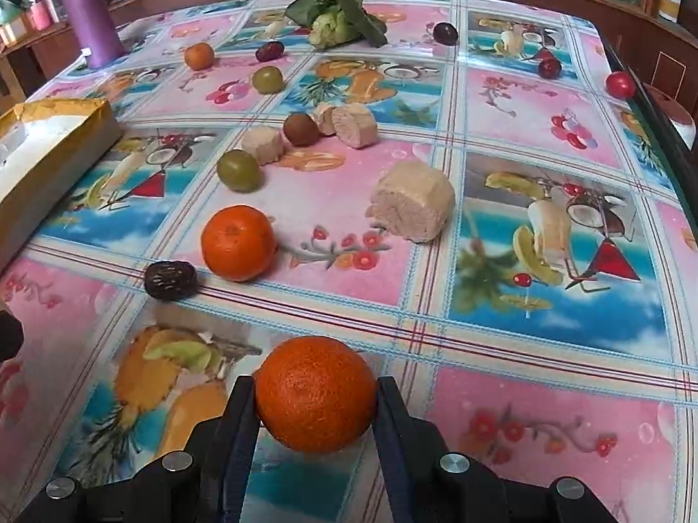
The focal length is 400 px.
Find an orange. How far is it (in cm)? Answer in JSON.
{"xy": [315, 388], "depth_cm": 10.1}
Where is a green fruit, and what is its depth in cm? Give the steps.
Pixel: (240, 173)
Edge pixels: (226, 185), (253, 158)
Apparent size = √((253 - 226)² + (185 - 158)²) = 38 px
Real size ≈ 2.2 cm
Distance from the camera = focal length · real size / apparent size = 400 · 2.2 / 38 = 23.2 cm
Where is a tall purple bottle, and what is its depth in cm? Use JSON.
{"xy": [97, 22], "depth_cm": 42.0}
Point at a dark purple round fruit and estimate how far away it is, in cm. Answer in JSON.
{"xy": [444, 33], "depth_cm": 33.5}
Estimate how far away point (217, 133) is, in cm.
27.3
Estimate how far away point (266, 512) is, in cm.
12.5
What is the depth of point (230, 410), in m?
0.097
